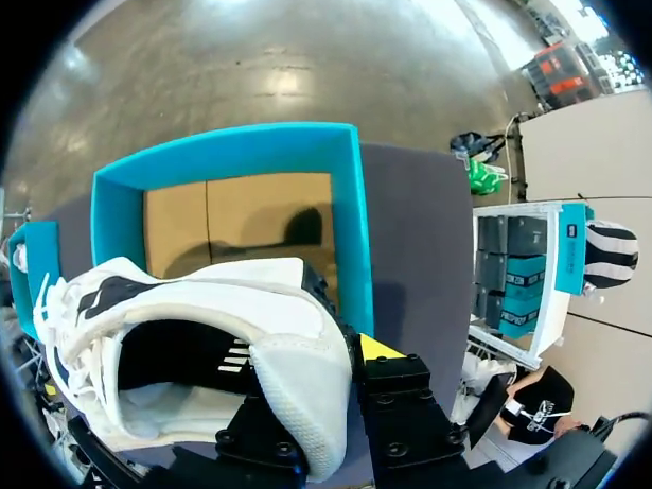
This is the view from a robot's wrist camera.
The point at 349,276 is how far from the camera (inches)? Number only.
11.7
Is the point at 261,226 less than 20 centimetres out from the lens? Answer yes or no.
no
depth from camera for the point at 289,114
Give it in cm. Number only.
110.6
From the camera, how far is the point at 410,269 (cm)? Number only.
39.7
